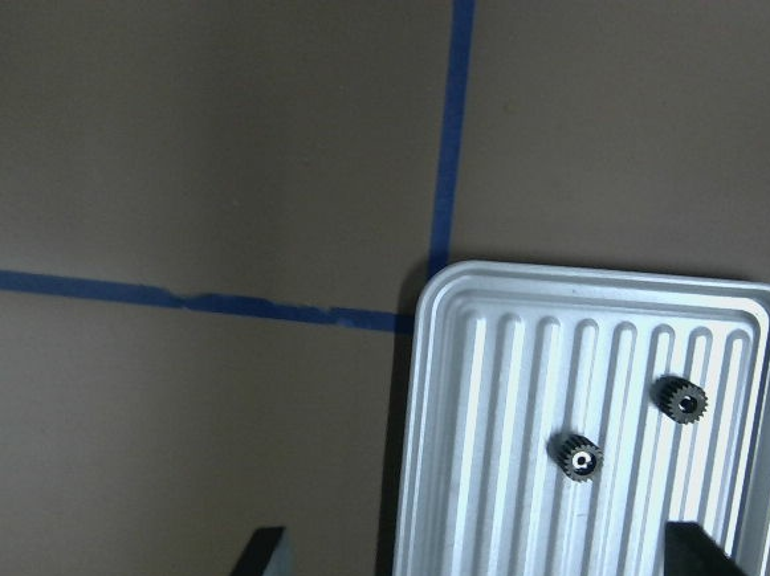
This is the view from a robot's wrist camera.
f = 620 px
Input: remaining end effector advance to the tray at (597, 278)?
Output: about 158 mm
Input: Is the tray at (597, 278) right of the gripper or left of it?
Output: right
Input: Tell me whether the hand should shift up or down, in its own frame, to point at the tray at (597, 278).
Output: up
